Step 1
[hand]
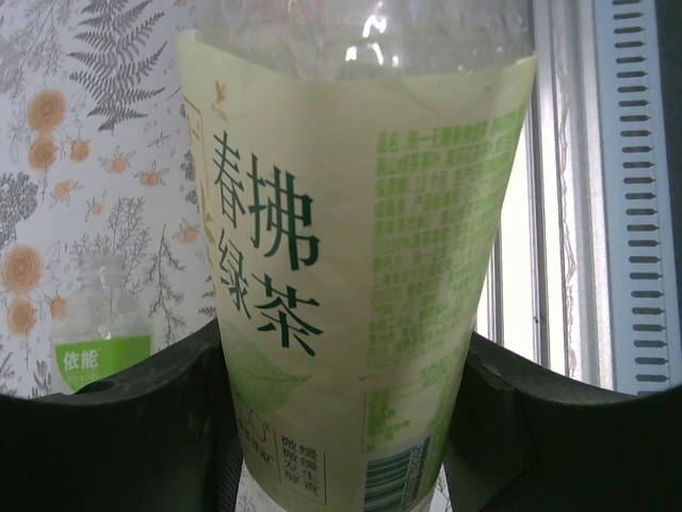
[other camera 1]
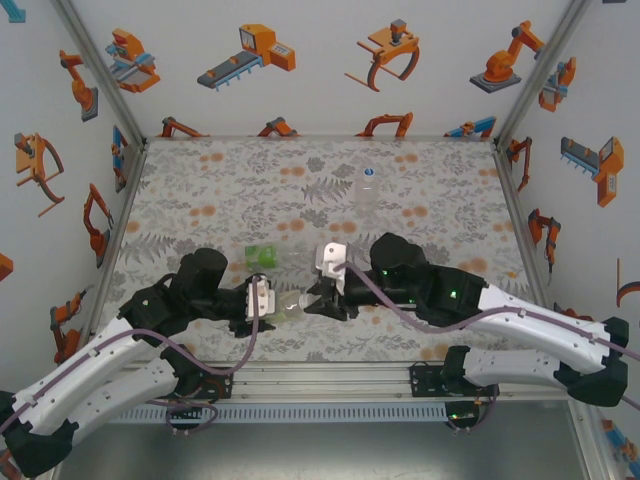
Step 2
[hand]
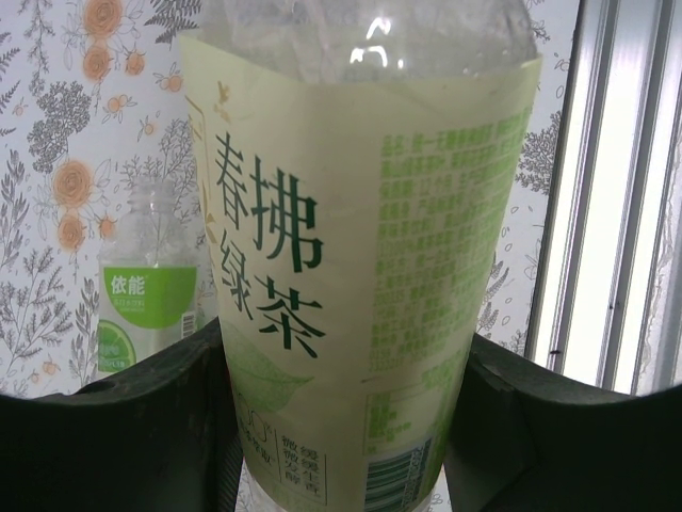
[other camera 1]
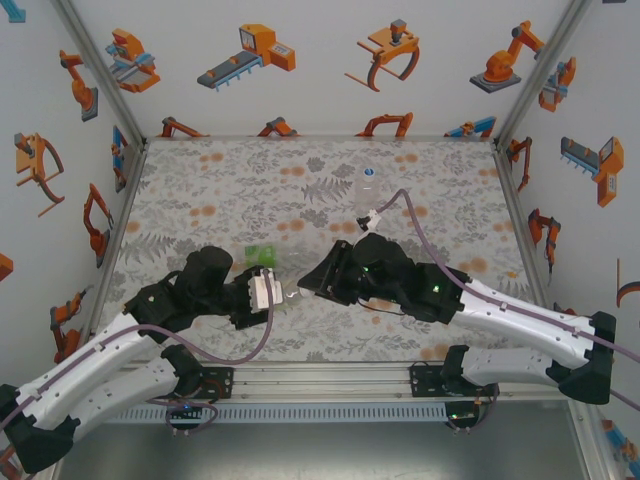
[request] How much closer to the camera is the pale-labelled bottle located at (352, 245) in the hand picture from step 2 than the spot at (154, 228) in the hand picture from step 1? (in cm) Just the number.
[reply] 28.4
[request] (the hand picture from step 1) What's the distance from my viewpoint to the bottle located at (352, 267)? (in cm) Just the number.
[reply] 5.8
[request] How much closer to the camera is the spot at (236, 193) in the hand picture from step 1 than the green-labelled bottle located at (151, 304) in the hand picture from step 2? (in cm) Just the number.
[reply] 21.1
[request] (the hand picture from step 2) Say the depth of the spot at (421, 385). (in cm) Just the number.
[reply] 7.6
